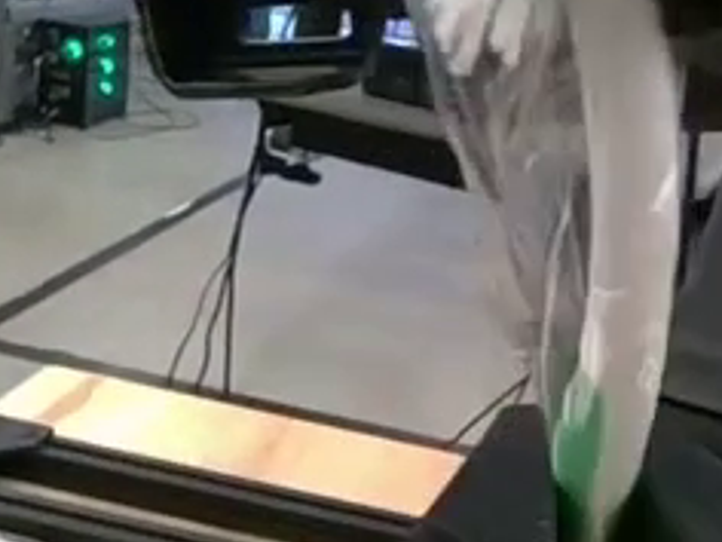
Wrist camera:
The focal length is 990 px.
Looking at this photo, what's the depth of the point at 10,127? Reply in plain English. About 455.0 cm.
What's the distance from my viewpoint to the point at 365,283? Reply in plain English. That's 326.5 cm.
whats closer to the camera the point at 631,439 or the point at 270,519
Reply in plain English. The point at 631,439 is the nearer one.
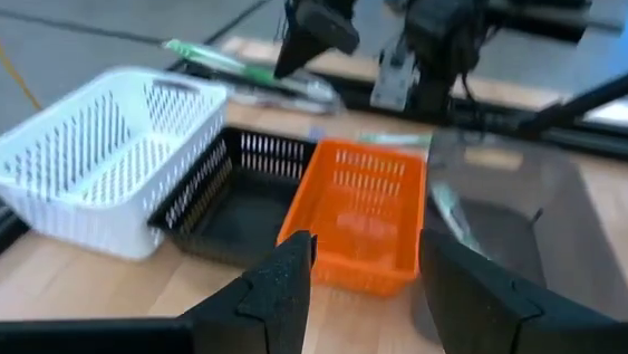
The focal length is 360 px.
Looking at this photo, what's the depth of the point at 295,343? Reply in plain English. About 8.2 cm.
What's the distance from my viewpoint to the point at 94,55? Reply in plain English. That's 249.9 cm.
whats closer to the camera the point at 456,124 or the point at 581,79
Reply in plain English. The point at 456,124 is the nearer one.
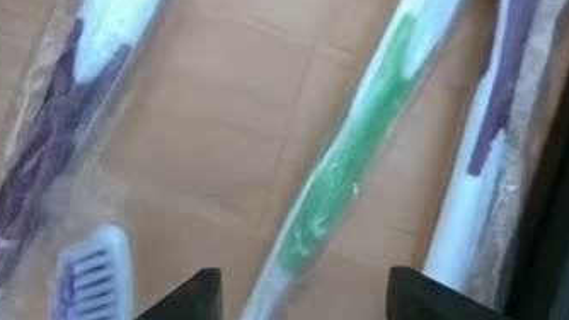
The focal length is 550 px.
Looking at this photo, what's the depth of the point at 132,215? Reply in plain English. About 12.2 cm.
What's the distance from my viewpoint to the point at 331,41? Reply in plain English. That's 12.7 cm.
